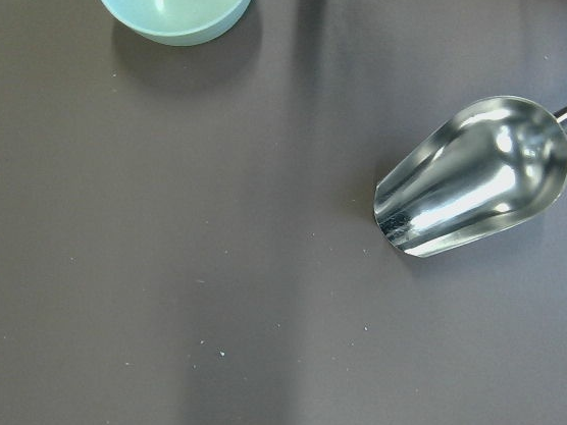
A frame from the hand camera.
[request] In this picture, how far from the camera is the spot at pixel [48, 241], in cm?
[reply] approx. 41 cm
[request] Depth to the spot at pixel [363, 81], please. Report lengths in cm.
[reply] approx. 40 cm
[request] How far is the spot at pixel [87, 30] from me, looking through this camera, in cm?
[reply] approx. 44 cm
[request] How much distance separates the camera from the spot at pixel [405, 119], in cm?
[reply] approx. 40 cm
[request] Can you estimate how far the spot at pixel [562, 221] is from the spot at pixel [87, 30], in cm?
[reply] approx. 44 cm
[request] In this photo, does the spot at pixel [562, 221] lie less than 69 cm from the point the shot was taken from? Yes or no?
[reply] yes
